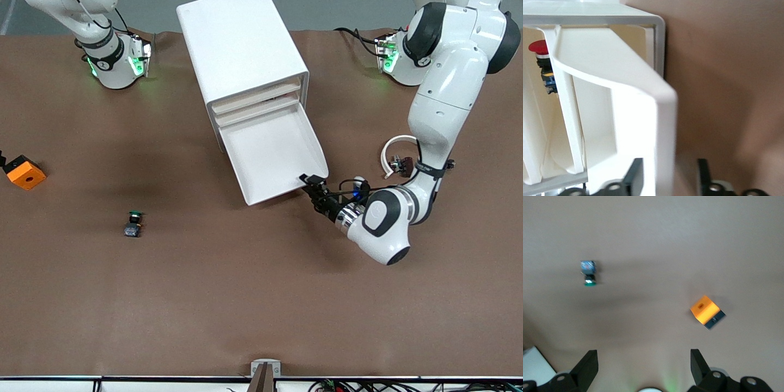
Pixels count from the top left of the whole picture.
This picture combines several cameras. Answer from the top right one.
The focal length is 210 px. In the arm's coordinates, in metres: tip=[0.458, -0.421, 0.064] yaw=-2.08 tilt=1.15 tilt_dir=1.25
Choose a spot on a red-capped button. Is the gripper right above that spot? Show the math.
Red-capped button: pixel (538, 49)
Where the gripper would land: (739, 157)
Error right in the picture: about -0.221 m
Error up in the picture: about 0.096 m
Picture right, in the arm's axes = (cos(yaw), sin(yaw)) = (cos(-2.08), sin(-2.08)) = (-0.487, -0.873)
Picture up, in the arm's axes = (-sin(yaw), cos(yaw)) = (0.873, -0.487)
Move = error right * picture right + error up * picture up = -0.221 * (-0.487, -0.873) + 0.096 * (0.873, -0.487) = (0.191, 0.146) m
New position = tip + move = (0.458, -0.421) + (0.191, 0.146) = (0.649, -0.275) m
Distance to move = sqrt(0.191^2 + 0.146^2) = 0.240 m
Lined up (within 0.02 m)? 0.240 >= 0.02, so no
